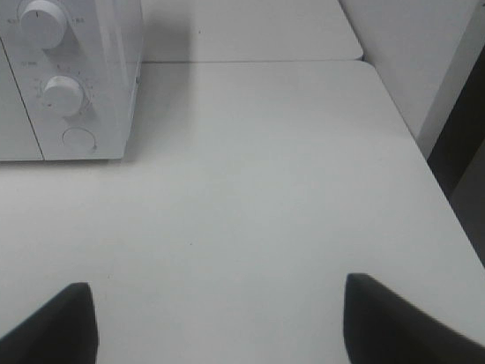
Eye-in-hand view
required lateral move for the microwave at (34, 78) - Left
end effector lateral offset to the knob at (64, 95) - Left: 140 millimeters
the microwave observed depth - 444 millimeters
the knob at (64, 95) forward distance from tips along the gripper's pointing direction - 348 millimeters
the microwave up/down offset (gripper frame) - Up: 22 millimeters
